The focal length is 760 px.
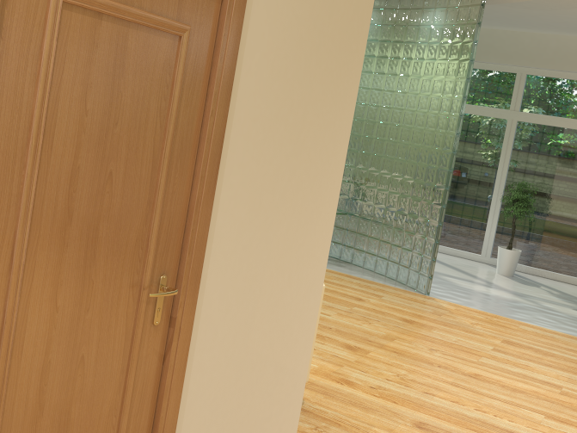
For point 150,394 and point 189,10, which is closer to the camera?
point 189,10

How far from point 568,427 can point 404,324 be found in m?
2.11

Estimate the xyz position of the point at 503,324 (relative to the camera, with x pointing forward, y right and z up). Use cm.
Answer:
(779, 213, -107)

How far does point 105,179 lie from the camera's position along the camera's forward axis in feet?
6.43

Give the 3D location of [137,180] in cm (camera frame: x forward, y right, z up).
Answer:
(208, -42, 10)

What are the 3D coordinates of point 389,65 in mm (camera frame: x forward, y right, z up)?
(9349, 1231, 1847)

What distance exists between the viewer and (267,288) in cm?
290

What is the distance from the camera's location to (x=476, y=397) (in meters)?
5.37

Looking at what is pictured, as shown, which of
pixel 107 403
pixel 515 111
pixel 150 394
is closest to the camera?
pixel 107 403

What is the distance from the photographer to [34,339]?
6.09 ft

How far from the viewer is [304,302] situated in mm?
3241

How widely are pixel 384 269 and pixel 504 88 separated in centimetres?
408

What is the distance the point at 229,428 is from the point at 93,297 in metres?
1.06

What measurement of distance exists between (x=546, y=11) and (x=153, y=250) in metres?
8.60

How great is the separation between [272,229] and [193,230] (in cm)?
55

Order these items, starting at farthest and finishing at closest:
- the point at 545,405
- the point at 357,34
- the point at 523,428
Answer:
the point at 545,405, the point at 523,428, the point at 357,34

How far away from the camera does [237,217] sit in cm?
259

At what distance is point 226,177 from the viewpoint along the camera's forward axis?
8.11 ft

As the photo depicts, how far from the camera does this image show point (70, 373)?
6.57 ft

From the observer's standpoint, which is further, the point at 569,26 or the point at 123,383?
the point at 569,26

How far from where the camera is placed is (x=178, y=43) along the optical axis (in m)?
2.11

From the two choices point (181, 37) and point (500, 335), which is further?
point (500, 335)

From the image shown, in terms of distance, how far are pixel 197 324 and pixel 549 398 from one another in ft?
12.9
